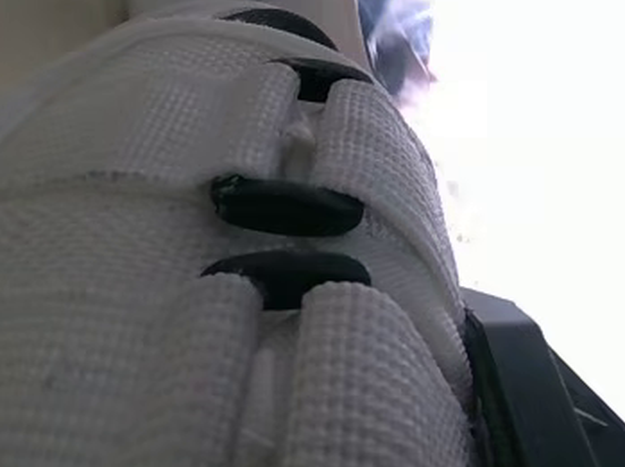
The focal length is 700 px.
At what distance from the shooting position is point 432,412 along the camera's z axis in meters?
0.061

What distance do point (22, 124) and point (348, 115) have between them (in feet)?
0.133

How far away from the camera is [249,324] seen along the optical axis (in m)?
0.063

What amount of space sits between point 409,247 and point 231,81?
0.105 feet

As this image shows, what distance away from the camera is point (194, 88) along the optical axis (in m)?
0.087

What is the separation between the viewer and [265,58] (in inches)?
3.69

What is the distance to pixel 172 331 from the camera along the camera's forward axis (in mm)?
64

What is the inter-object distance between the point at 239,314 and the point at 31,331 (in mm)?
20

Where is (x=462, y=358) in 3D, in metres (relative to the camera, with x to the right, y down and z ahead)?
(0.015, 0.013, 0.071)

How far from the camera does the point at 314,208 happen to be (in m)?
0.071

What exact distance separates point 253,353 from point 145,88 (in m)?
0.040

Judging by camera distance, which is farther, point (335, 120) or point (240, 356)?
point (335, 120)

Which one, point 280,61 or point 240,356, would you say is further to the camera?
point 280,61

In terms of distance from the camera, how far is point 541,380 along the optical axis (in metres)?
0.066

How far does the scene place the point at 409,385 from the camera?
6.1cm

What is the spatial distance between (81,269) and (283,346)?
22 millimetres

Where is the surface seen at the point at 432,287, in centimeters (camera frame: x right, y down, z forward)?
(1.3, 0.6, 7.6)

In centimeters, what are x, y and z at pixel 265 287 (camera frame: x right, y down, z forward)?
(-0.4, 0.5, 6.6)

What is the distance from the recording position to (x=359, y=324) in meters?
0.063

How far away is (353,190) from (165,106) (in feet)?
0.083
